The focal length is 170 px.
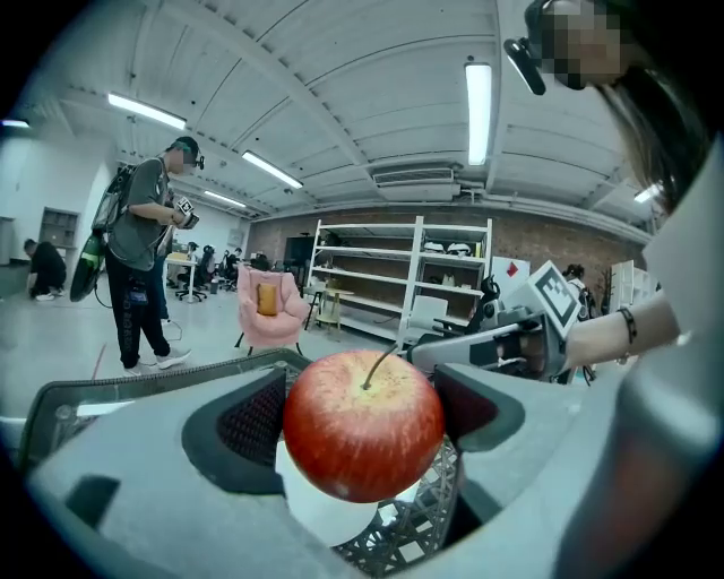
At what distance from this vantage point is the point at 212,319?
2183mm

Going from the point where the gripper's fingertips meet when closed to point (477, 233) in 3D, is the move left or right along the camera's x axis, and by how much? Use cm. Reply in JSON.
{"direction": "right", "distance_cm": 166.5}

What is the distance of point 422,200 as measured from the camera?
2975 mm

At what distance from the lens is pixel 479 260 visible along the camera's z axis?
1.999 m

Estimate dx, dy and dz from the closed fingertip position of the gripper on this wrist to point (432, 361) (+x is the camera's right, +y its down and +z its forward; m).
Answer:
(0.055, 0.014, 0.029)

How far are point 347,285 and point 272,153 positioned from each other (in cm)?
303.2

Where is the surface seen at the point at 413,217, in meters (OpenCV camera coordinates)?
(1.013, -1.338, 3.185)

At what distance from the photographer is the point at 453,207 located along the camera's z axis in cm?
283.2

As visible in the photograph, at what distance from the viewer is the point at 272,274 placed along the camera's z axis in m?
1.876

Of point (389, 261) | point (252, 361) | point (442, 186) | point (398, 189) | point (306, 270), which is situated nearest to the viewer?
point (252, 361)

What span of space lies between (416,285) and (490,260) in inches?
46.26

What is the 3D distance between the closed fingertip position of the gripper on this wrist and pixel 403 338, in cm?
236.8

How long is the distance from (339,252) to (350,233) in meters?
0.483

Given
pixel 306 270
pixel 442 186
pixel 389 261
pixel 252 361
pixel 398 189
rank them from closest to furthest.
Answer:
pixel 252 361 → pixel 442 186 → pixel 398 189 → pixel 389 261 → pixel 306 270

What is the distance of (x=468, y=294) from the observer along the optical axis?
2.553 m

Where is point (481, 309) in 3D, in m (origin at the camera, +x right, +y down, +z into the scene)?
(1.112, 0.226, 1.406)

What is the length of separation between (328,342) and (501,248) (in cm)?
320.6

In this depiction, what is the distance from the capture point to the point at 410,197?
2.959 m

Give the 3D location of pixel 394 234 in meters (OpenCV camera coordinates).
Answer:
(0.606, -0.958, 3.138)

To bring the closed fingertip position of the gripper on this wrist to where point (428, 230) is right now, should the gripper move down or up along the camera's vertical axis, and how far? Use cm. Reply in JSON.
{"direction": "up", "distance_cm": 91.3}

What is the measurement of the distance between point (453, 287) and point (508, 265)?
0.828 m

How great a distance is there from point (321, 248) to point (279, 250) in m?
2.535

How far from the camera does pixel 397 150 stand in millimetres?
2206

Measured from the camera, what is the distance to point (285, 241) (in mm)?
4978

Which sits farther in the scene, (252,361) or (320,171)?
(320,171)

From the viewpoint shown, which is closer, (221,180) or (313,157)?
(313,157)

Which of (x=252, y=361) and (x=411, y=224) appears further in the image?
(x=411, y=224)
